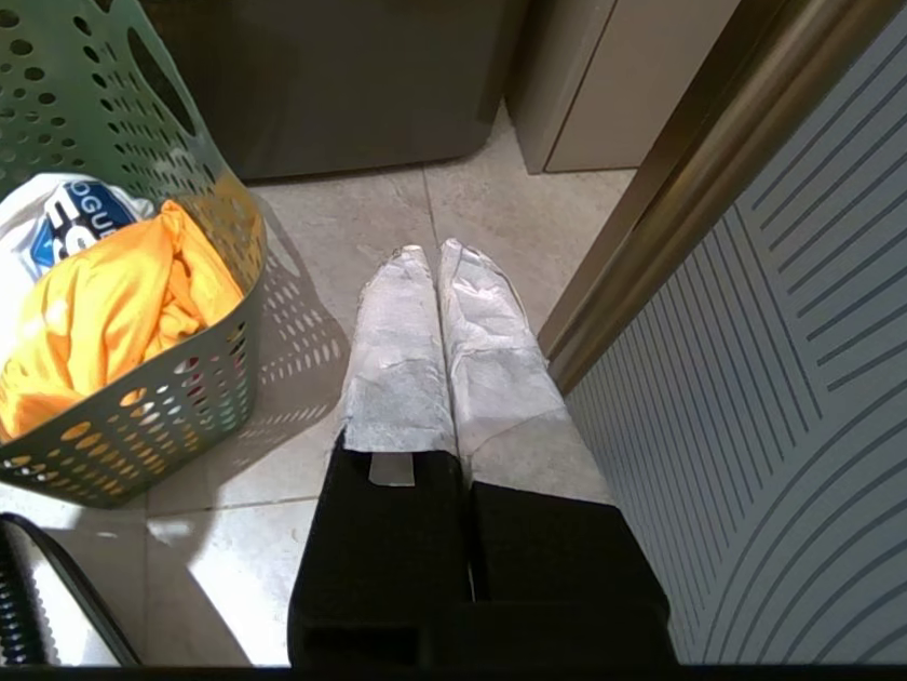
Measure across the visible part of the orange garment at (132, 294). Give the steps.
Physical size ≈ 20.9 cm
Edge pixels: (2, 371), (213, 248)
Size in pixels = √((213 - 2)² + (371 - 248)²) = 244 px
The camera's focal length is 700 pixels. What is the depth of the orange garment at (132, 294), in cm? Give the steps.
Depth = focal length · physical size / size in pixels = 700 · 20.9 / 244 = 60.0 cm
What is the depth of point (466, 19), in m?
0.676
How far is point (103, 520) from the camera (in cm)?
67.0
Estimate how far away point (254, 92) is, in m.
0.711
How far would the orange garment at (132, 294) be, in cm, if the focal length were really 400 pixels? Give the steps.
Depth = focal length · physical size / size in pixels = 400 · 20.9 / 244 = 34.3 cm
